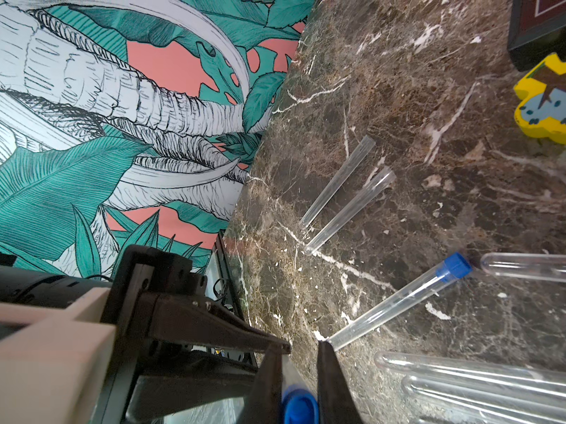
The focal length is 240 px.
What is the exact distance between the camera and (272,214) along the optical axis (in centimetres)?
46.2

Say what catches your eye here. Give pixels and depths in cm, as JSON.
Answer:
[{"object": "stopper", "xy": [299, 407], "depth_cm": 7.9}]

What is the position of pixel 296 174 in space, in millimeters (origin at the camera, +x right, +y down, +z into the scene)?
(26, -61, 421)

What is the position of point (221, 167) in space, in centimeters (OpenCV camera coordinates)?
(-16.8, -11.3, 67.2)

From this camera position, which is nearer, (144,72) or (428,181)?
(428,181)

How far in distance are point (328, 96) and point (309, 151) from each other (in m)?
0.090

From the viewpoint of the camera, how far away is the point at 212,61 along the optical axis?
57.8 centimetres

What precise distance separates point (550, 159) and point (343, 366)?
228 mm

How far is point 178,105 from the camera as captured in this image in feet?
1.923

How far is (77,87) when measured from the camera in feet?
1.685

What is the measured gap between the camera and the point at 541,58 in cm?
15.3

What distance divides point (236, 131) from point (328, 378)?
2.121ft

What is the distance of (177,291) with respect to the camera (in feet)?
0.543

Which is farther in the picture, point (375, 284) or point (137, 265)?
point (375, 284)

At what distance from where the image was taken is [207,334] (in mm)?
133

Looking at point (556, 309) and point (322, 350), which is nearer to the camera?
point (322, 350)

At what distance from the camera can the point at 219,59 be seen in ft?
1.907

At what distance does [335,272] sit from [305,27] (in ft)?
1.856
